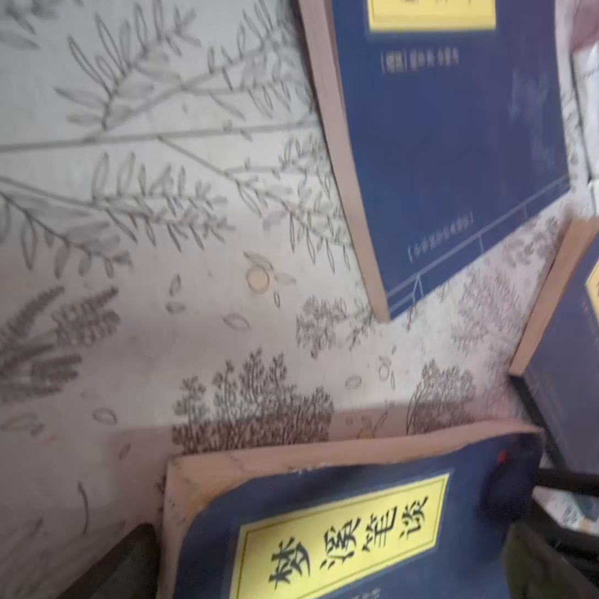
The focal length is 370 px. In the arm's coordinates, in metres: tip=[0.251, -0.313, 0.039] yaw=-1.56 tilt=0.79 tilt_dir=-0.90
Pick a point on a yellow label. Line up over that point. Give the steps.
Yellow label: pixel (309, 551)
Where the gripper would land: (297, 522)
Gap right in the picture ≈ 0.006 m
Gap up in the picture ≈ -0.011 m
Picture right, in the arm's axes = (cos(yaw), sin(yaw)) = (cos(-1.56), sin(-1.56)) = (0.011, -1.000)
Picture up, in the arm's axes = (-sin(yaw), cos(yaw)) = (1.000, 0.011)
Move = gap right × picture right + gap up × picture up = 0.006 × (0.011, -1.000) + (-0.011) × (1.000, 0.011) = (-0.011, -0.006) m
Goal = tip + move = (0.251, -0.313) + (-0.011, -0.006) = (0.240, -0.319) m
Distance to move = √((-0.011)² + (-0.006)²) = 0.013 m
Already lined up (within 0.02 m)? 0.013 < 0.02, so yes
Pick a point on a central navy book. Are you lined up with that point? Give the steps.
Central navy book: pixel (434, 68)
Where the gripper would land: (297, 522)
Gap right in the picture ≈ 0.064 m
Gap up in the picture ≈ 0.145 m
Picture right, in the arm's axes = (cos(yaw), sin(yaw)) = (cos(-1.56), sin(-1.56)) = (0.011, -1.000)
Picture up, in the arm's axes = (-sin(yaw), cos(yaw)) = (1.000, 0.011)
Move = gap right × picture right + gap up × picture up = 0.064 × (0.011, -1.000) + 0.145 × (1.000, 0.011) = (0.146, -0.062) m
Goal = tip + move = (0.251, -0.313) + (0.146, -0.062) = (0.397, -0.375) m
Distance to move = √(0.146² + (-0.062)²) = 0.159 m
Lined up (within 0.02 m)? 0.159 ≥ 0.02, so no
